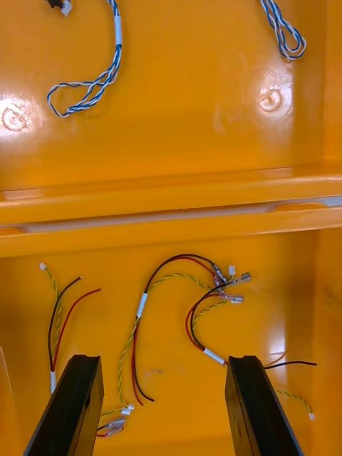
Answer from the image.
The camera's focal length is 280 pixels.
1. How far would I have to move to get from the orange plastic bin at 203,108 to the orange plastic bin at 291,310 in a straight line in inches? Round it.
8 inches
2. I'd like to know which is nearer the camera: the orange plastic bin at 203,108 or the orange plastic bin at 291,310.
The orange plastic bin at 203,108
